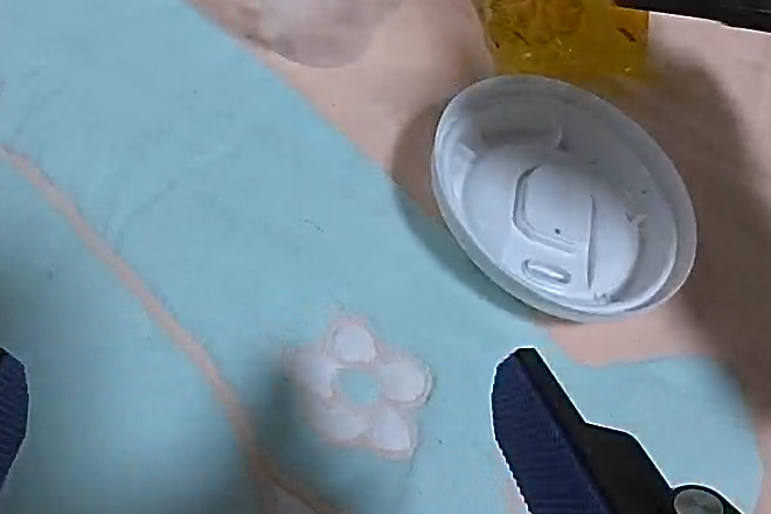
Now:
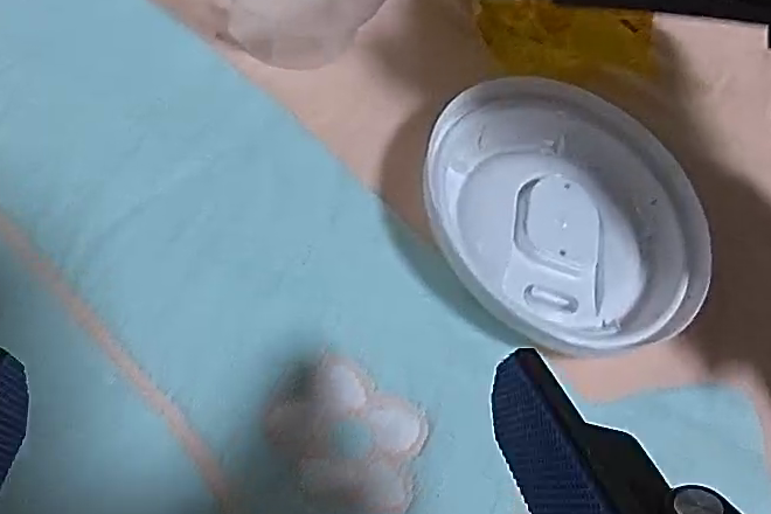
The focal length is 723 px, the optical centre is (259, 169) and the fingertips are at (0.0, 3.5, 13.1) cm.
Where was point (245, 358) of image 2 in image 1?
[268, 315]
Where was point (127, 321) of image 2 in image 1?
[164, 280]
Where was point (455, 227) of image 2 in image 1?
[459, 207]
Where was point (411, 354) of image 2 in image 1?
[418, 316]
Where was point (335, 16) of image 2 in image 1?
[355, 20]
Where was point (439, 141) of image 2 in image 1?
[446, 131]
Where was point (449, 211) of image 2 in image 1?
[455, 193]
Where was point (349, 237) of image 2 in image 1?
[363, 213]
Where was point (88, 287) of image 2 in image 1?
[128, 250]
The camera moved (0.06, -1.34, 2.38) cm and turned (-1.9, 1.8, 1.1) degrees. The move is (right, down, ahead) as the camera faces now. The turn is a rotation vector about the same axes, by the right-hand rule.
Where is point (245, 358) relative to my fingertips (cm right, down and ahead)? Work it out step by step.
Match in image 1: (268, 315)
Lens distortion: small
Without the rotation = (268, 315) rotated by (1.9, -1.8, -1.1) degrees = (248, 290)
Shift in y = 290 - 358 = -68 px
Pixels from centre = 290 - 169 = 121 px
Depth = (focal length * move down - pixels from centre * move ahead) / shift = (723 * (-1.34) - 121 * 2.38) / (-68) = (-968.82 - 287.98) / (-68) = -1256.8 / (-68) = 18.5 cm
Right of the camera = (x - centre x) * depth / focal length = (245 - 259) * 18.5 / 723 = -0.4 cm
Down from the camera = (y - centre y) * depth / focal length = (358 - 169) * 18.5 / 723 = 4.8 cm
Offset = (right, down, depth) - fingertips = (-0.4, 4.8, 18.5) - (0.0, 3.5, 13.1) = (-0.4, 1.3, 5.4) cm
If I closed now, would that point be between the fingertips? no
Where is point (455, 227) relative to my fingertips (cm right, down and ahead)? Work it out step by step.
Match in image 1: (459, 207)
Lens distortion: small
Without the rotation = (459, 207) rotated by (1.9, -1.8, -1.1) degrees = (435, 179)
Shift in y = 179 - 227 = -48 px
Pixels from centre = 179 - 169 = 10 px
Depth = (focal length * move down - pixels from centre * move ahead) / shift = (723 * (-1.34) - 10 * 2.38) / (-48) = (-968.82 - 23.8) / (-48) = -992.62 / (-48) = 20.7 cm
Right of the camera: about 5.8 cm
Down from the camera: about 1.7 cm
Offset = (right, down, depth) - fingertips = (5.8, 1.7, 20.7) - (0.0, 3.5, 13.1) = (5.8, -1.8, 7.6) cm
If I closed now, would that point be between the fingertips? no
